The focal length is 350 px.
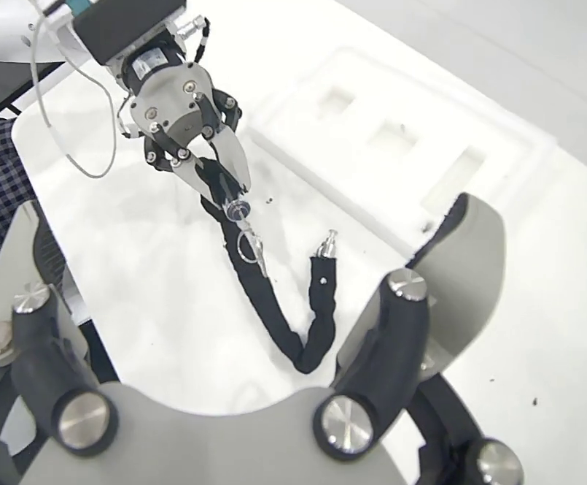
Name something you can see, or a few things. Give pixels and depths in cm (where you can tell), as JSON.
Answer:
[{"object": "black cable", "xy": [284, 322]}, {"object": "foam tray", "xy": [391, 131], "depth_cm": 45.4}]

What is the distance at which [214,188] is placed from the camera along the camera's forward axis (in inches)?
10.35

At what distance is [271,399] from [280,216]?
0.215 metres

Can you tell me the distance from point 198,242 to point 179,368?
6.17 inches

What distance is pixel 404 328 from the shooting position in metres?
0.083

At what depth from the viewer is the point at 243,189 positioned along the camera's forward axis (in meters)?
0.256

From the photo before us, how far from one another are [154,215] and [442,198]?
376 millimetres

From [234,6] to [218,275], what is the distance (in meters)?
0.475

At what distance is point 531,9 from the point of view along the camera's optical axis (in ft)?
3.852

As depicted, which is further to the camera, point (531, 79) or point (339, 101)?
point (531, 79)

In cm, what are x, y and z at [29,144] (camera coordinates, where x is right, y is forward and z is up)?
(-47.2, 53.1, 16.8)

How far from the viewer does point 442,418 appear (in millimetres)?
91

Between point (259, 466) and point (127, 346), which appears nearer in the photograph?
point (259, 466)

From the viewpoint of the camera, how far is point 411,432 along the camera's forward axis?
0.406 metres

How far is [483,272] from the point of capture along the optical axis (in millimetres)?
91

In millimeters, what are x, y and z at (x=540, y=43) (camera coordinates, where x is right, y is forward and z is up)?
(815, 1140, 641)

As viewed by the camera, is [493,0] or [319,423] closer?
[319,423]

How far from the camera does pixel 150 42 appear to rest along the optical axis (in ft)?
0.848
